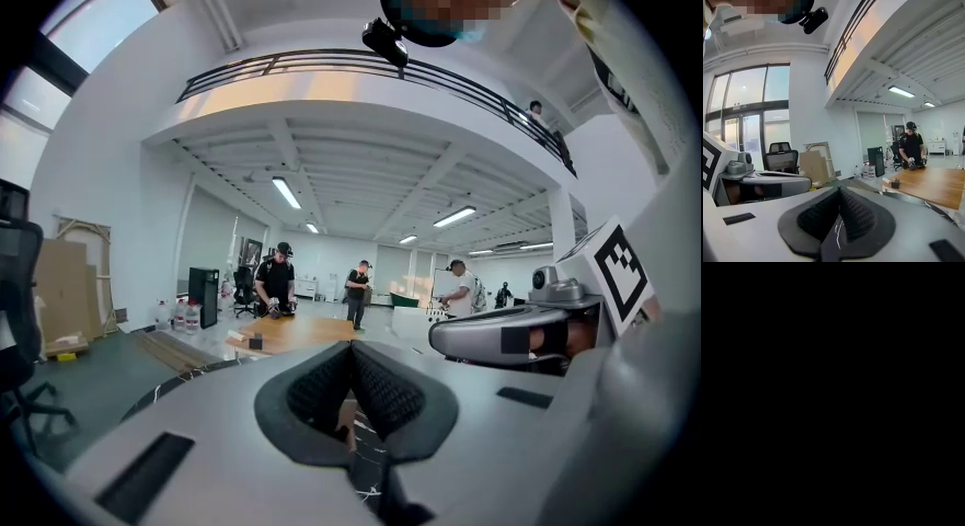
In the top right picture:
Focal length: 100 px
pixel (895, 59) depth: 153 centimetres
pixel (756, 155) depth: 270 centimetres
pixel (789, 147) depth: 149 centimetres
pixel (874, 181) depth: 272 centimetres
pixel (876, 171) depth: 308 centimetres
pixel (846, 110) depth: 359 centimetres
